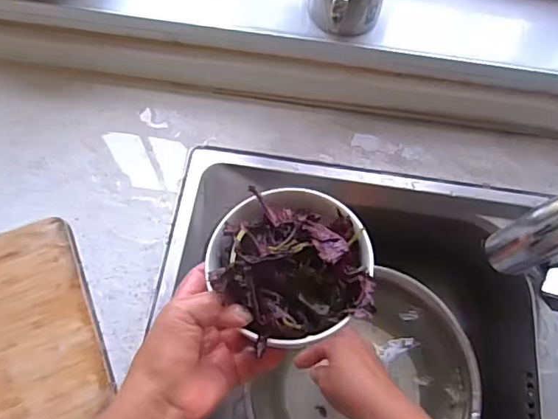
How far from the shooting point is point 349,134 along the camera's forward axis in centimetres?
60.9

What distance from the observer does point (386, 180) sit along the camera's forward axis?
0.575 meters

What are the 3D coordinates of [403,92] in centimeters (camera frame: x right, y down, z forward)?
(15.4, -14.5, 63.3)

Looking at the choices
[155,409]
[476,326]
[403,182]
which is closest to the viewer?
[155,409]

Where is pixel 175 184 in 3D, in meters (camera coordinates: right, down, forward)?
(-0.107, -0.028, 0.560)

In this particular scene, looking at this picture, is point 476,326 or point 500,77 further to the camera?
point 476,326

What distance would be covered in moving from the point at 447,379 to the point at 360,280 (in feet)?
1.011

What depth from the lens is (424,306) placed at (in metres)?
0.635

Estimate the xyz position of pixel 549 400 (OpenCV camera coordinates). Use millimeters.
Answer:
(267, 185, 523)

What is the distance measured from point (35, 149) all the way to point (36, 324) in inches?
7.49

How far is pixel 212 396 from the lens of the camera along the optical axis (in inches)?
14.18

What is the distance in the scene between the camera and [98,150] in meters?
0.573

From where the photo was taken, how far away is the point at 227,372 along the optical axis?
1.301 ft

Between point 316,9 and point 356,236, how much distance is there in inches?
10.14

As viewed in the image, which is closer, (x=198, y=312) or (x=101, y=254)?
(x=198, y=312)

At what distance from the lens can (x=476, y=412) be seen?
58.1 cm

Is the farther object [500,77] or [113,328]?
[500,77]

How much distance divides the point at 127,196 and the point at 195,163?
0.078 metres

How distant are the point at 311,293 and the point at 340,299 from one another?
0.070ft

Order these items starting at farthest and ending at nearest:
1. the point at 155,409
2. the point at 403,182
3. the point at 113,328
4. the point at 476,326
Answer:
the point at 476,326 > the point at 403,182 > the point at 113,328 > the point at 155,409

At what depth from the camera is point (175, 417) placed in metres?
0.338

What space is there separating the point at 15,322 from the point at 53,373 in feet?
0.199

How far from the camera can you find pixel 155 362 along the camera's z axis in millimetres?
340
